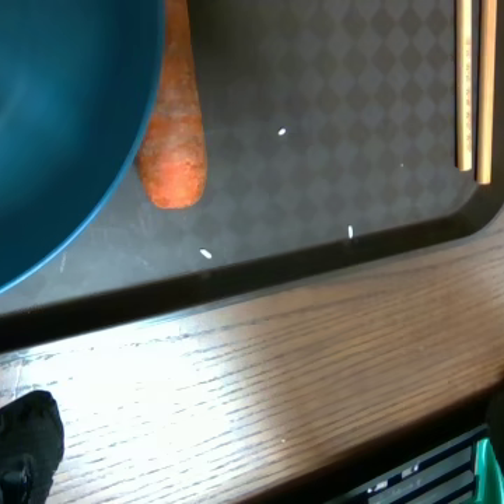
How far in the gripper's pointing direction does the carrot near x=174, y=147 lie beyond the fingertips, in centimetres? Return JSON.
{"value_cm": 10.5}

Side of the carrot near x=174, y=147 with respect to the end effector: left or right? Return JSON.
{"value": "left"}

